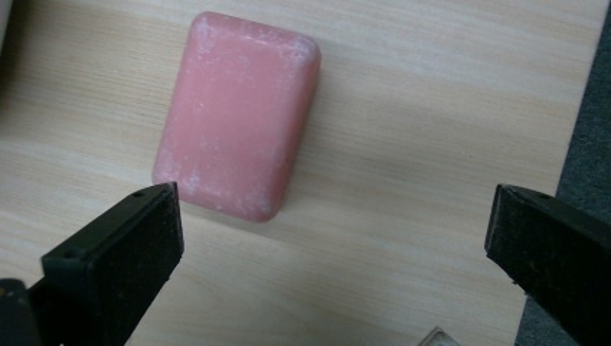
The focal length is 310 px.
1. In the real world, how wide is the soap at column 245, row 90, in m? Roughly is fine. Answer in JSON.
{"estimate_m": 0.05}
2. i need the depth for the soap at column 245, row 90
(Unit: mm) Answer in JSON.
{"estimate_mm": 120}
